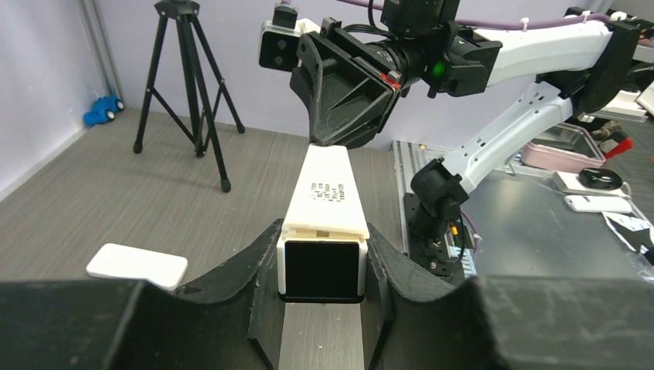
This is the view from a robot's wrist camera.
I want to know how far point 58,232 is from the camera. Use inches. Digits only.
21.2
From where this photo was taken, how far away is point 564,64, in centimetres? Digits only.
42.4
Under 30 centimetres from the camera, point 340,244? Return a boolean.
True
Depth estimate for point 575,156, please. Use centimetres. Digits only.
82.6
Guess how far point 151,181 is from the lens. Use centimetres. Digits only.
65.3
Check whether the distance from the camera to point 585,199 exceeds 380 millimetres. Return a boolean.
True
